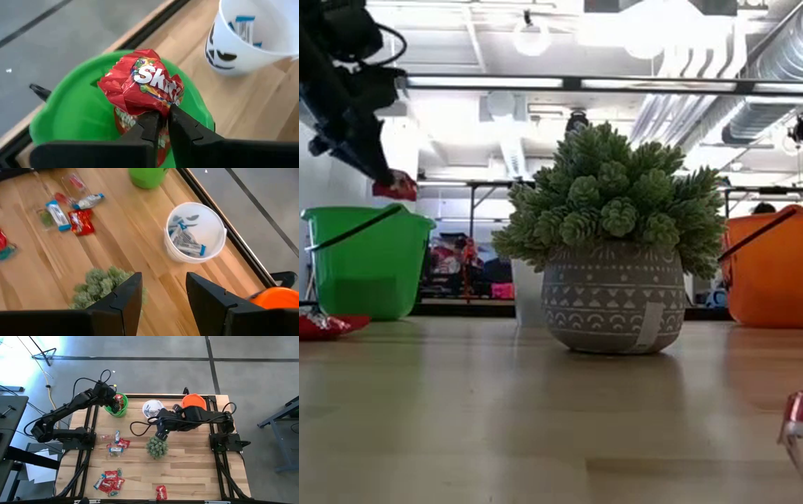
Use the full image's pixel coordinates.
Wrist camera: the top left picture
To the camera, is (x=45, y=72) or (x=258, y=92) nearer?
(x=258, y=92)

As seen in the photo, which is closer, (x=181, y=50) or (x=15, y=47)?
(x=181, y=50)

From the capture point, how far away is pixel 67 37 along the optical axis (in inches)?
53.82

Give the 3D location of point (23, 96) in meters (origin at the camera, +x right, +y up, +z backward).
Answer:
(-0.993, -0.090, -1.167)

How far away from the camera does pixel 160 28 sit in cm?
35.1

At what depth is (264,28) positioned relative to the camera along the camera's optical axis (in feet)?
0.961

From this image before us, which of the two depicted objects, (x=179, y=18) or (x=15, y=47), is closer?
(x=179, y=18)

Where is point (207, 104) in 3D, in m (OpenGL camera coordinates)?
(0.110, -0.037, -0.292)

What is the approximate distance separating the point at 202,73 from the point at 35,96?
132.5 centimetres

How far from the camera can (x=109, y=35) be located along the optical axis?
4.524ft

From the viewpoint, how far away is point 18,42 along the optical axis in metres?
1.335

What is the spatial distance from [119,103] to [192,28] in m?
0.318

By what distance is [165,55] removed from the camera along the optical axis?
1.075 feet

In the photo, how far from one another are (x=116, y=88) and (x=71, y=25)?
5.254 ft

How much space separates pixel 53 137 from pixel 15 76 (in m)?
1.476

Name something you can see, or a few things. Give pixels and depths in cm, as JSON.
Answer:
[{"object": "red candy packet", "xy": [142, 84], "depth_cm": 9.8}, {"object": "green cup", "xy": [70, 112], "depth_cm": 17.4}]

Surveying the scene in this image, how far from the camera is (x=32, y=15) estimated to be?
1.444 metres

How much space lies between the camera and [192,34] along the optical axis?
0.348 m
